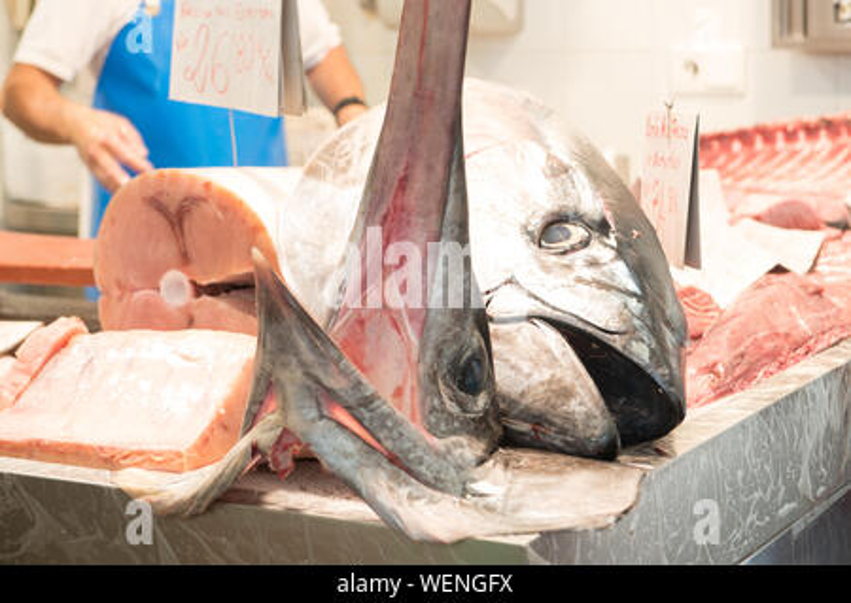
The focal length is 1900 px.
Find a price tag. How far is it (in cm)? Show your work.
Position in the image: (672, 184)
Edges: (668, 108), (679, 267)
Size in the image = √((679 - 668)² + (267 - 108)²) = 159 px
True size ≈ 20.0 cm
Depth = focal length · true size / size in the image = 1900 · 20.0 / 159 = 239.0 cm
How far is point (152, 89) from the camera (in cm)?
304.4
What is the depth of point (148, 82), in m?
3.029
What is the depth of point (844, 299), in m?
2.523
